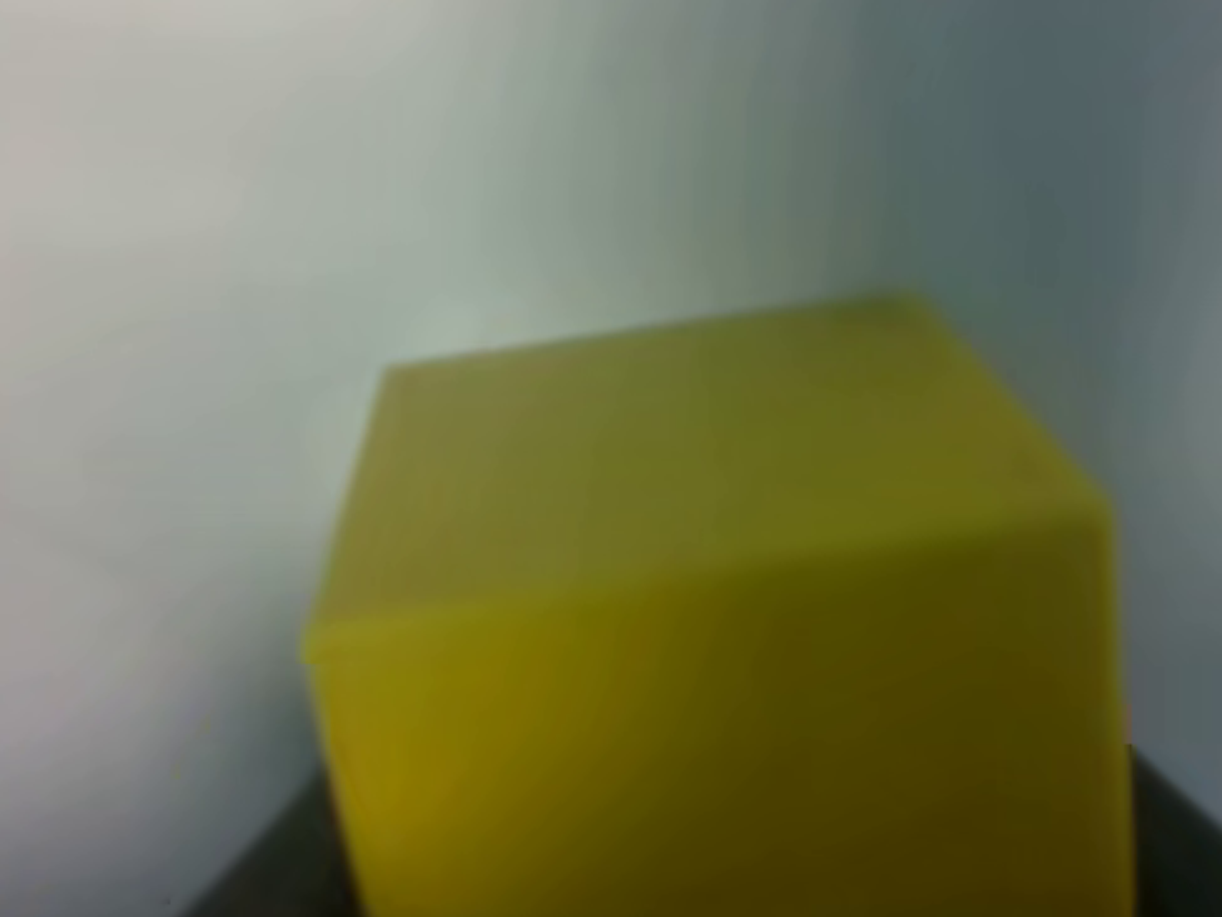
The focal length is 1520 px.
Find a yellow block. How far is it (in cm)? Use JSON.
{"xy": [727, 637], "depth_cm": 7.8}
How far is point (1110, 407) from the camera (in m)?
0.120
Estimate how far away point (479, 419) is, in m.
0.100
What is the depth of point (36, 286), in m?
0.108
